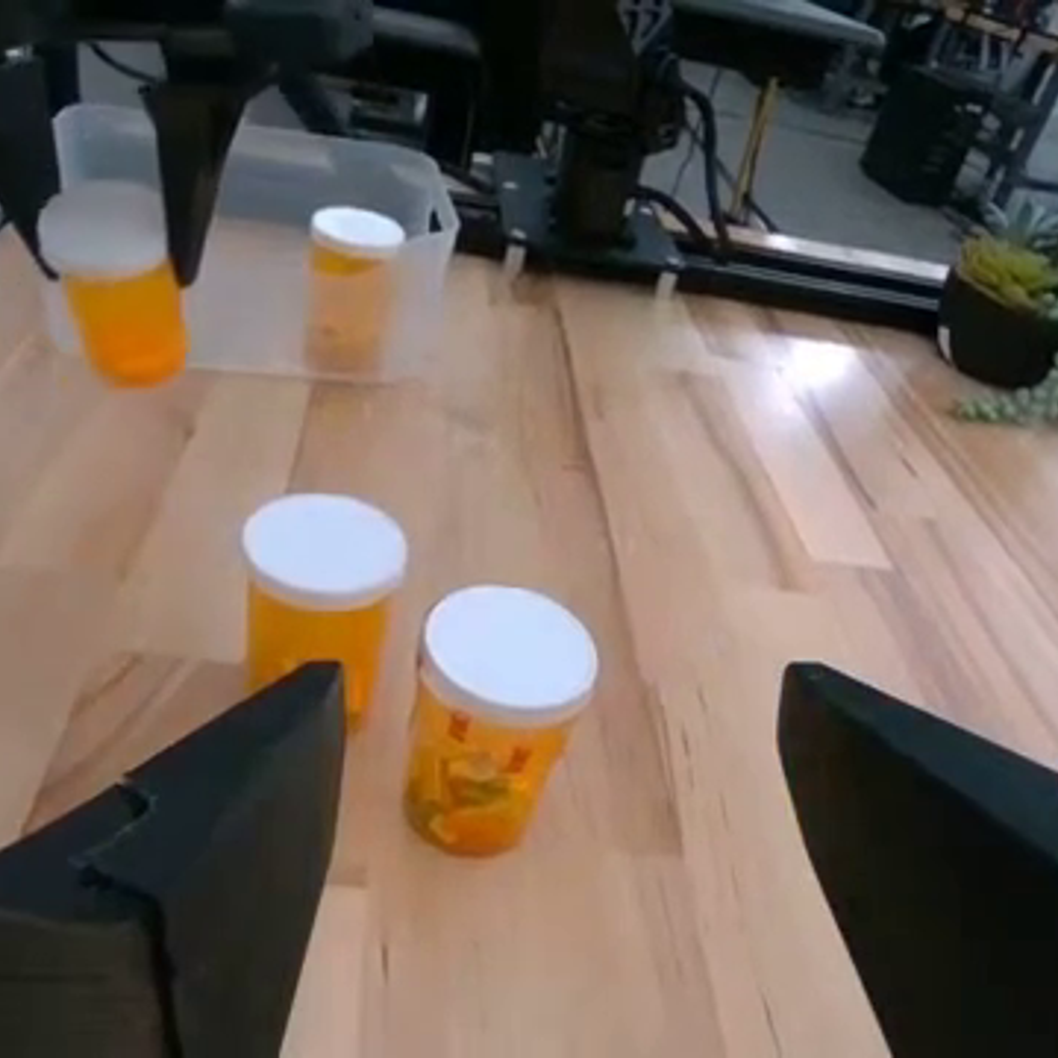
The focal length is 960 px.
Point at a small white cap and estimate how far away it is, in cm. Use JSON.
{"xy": [362, 233], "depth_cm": 44.5}
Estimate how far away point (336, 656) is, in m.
0.270
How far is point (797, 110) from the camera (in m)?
4.939
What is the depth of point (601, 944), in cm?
25.7
